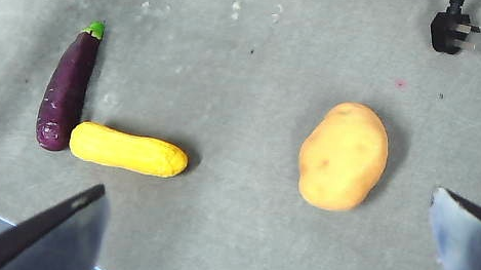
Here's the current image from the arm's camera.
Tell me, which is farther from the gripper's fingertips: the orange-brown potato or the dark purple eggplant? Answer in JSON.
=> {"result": "dark purple eggplant"}
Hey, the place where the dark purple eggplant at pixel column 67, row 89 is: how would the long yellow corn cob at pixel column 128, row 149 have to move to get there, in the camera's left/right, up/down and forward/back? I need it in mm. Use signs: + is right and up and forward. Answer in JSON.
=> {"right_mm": -88, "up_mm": 60, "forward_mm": 68}
